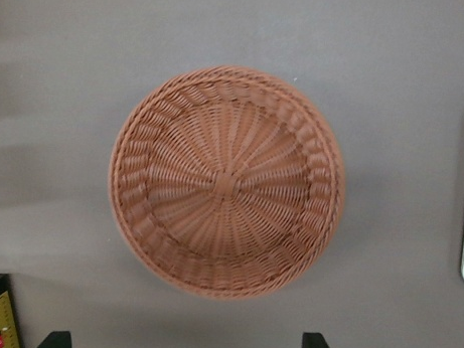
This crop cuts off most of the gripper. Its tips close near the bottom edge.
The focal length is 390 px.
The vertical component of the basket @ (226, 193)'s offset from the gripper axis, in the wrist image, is 0.7 inches up.
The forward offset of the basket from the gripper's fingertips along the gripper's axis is 14.6 inches.
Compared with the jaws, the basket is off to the right.
